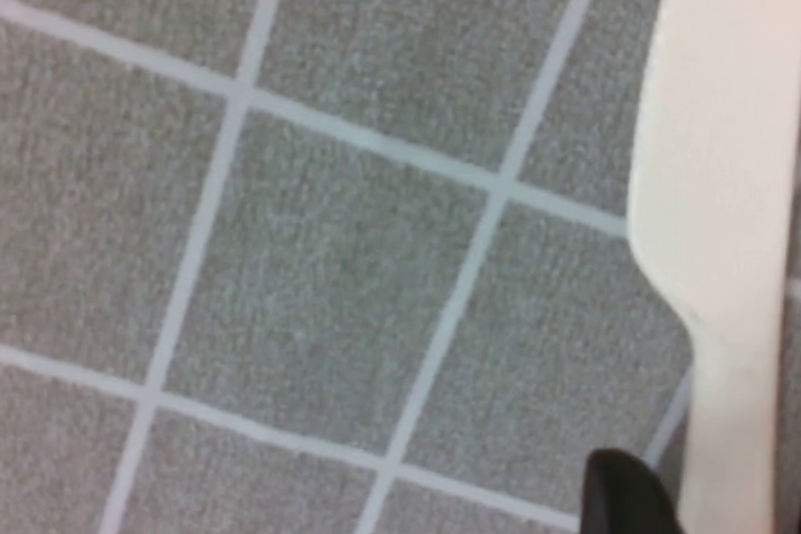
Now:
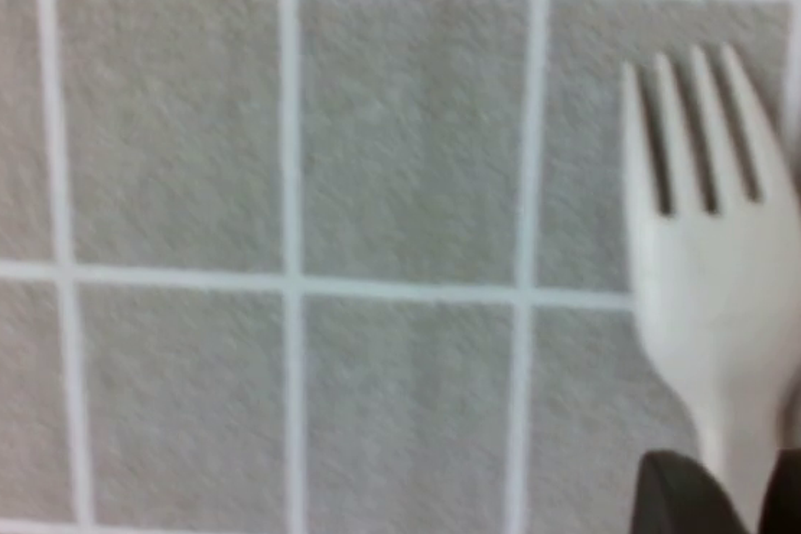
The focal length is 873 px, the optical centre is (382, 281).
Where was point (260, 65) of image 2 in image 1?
out of view
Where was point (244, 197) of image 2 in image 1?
out of view
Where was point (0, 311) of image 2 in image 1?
out of view
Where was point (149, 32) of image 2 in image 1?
out of view
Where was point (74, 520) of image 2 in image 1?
out of view
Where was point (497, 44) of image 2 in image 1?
out of view
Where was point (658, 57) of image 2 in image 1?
out of view
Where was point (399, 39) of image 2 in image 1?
out of view
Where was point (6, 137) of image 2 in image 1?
out of view
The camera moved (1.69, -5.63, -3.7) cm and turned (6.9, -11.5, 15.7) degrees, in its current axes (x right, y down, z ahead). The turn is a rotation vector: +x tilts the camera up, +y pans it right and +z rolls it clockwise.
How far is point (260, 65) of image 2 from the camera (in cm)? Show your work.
In image 1: out of view, so can't triangulate
Depth ~ 14.2 cm
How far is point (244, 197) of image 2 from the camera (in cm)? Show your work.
In image 1: out of view, so can't triangulate
Depth ~ 14.7 cm
